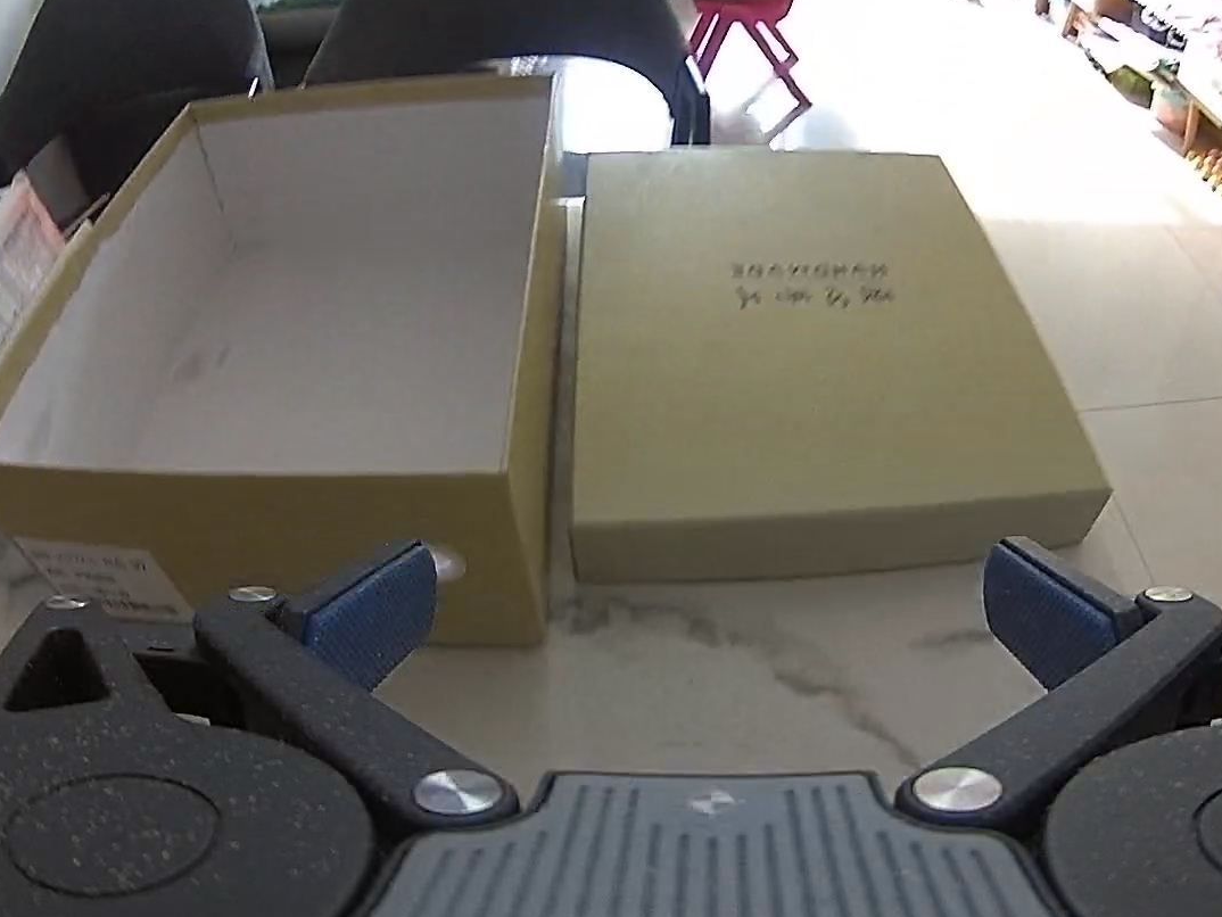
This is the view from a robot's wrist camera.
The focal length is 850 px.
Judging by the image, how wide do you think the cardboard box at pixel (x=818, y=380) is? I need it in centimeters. 24.0
